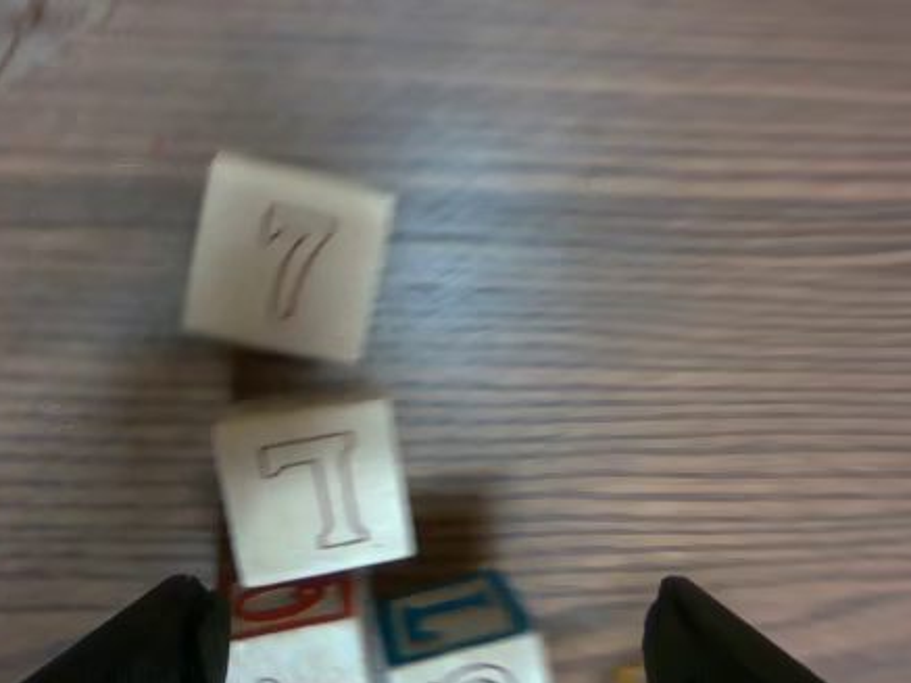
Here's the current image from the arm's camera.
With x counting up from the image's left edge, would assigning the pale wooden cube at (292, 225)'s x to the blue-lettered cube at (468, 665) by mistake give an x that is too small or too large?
too small
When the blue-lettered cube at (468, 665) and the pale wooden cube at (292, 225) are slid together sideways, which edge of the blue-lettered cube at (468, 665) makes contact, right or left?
left
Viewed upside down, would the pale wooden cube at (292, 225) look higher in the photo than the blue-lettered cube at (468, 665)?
no
